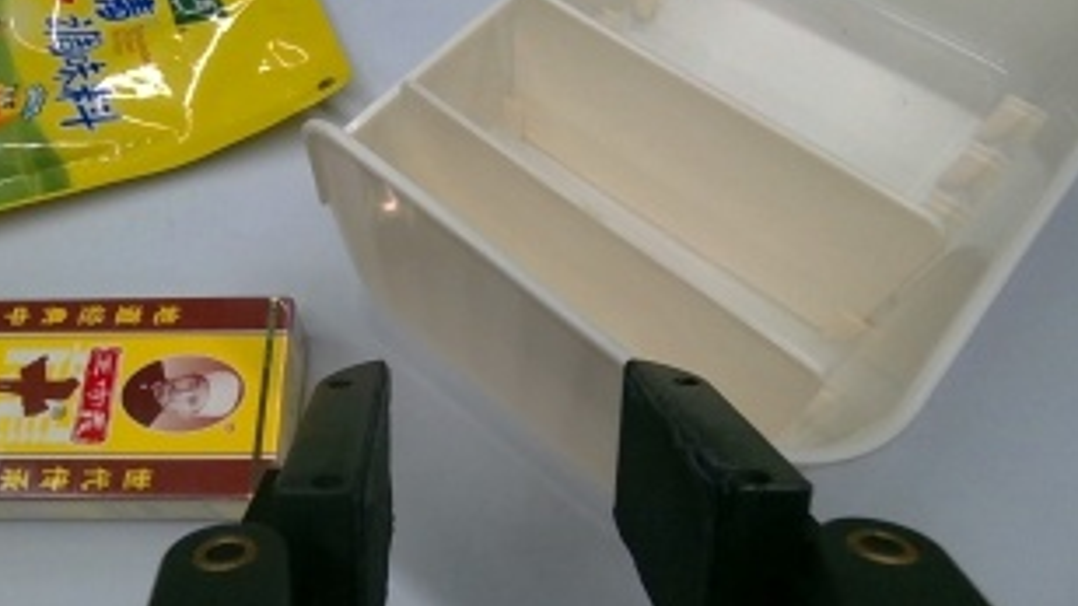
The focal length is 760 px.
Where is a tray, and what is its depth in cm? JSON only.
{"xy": [680, 211], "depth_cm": 23.3}
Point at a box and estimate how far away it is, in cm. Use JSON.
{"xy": [54, 408], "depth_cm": 20.2}
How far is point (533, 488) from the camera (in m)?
0.215
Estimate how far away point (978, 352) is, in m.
0.232
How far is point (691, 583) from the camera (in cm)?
7.7
